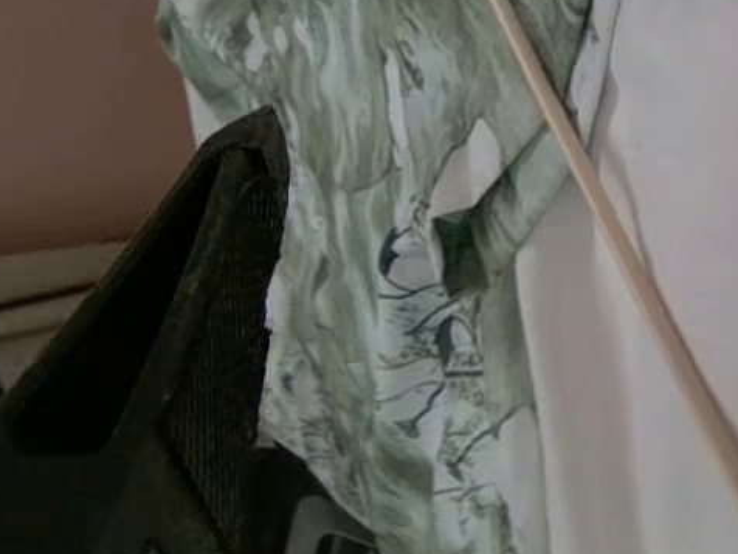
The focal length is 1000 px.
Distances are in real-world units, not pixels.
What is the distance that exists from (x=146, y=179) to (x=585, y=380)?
1.507 meters

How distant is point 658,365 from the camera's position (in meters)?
0.179

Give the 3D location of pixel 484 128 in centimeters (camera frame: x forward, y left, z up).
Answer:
(21.1, -2.4, 3.2)

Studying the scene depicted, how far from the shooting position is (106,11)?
154.8 cm

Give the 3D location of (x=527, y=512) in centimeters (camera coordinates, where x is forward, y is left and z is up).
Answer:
(27.0, -4.3, -6.3)

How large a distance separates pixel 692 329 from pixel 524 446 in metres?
0.105

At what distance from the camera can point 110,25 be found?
1.557 metres

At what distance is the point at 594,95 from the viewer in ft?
0.588

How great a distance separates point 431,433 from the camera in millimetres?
363

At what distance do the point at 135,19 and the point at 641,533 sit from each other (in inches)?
58.18

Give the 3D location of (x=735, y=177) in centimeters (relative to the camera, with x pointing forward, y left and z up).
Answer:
(14.3, -5.5, 1.5)

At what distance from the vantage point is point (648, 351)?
18.2cm

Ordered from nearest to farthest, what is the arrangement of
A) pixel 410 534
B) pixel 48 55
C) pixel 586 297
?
1. pixel 586 297
2. pixel 410 534
3. pixel 48 55

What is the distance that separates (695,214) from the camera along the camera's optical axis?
15.7cm

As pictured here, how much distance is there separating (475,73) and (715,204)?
0.081 metres

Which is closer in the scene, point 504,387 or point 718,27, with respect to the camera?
point 718,27

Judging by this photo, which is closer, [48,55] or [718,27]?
[718,27]

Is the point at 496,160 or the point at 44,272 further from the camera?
the point at 44,272

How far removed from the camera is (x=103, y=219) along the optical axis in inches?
65.60

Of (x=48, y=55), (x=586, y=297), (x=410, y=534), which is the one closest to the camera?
(x=586, y=297)

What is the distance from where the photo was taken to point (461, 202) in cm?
21.9

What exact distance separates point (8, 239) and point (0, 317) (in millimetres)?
135

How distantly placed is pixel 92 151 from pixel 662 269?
1.536m
